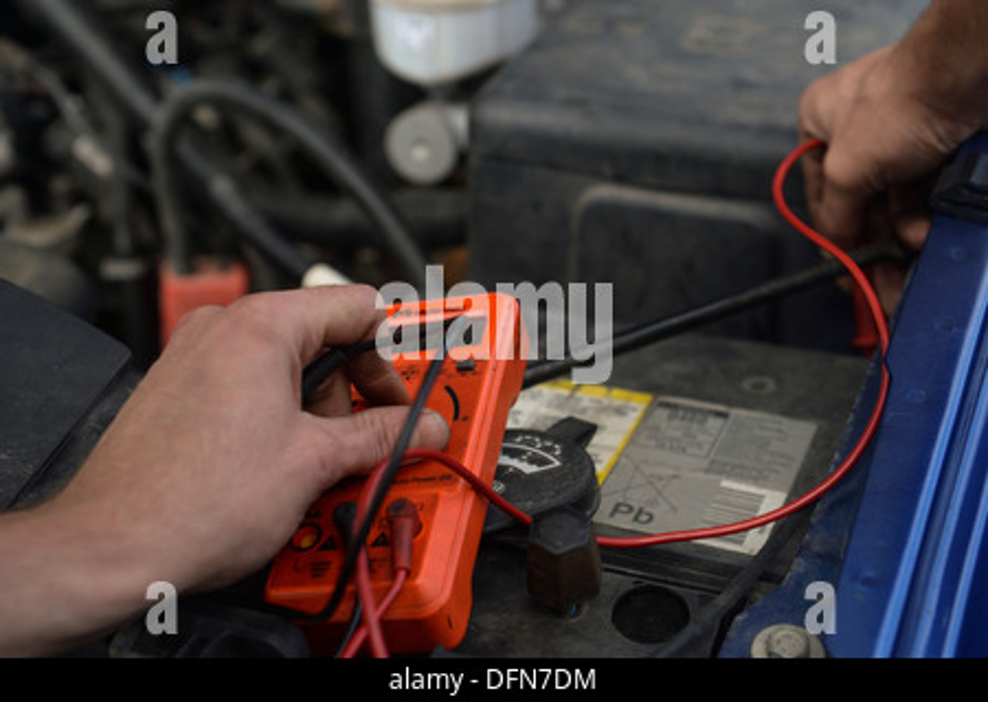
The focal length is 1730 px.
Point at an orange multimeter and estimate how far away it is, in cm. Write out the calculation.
Pixel: (420, 483)
Endpoints: (328, 650), (499, 295)
Size in the image = √((499 − 328)² + (650 − 295)²) = 394 px
True size ≈ 12.7 cm
Depth = focal length × true size / size in the image = 1730 × 12.7 / 394 = 55.8 cm
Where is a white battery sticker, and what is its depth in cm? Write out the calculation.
Pixel: (705, 470)
Endpoints: (602, 492), (809, 448)
Size in the image = √((809 − 602)² + (492 − 448)²) = 212 px
True size ≈ 7.8 cm
Depth = focal length × true size / size in the image = 1730 × 7.8 / 212 = 63.7 cm
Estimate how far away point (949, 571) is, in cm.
52.4
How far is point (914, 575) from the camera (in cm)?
51.6
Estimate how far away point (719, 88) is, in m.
0.828
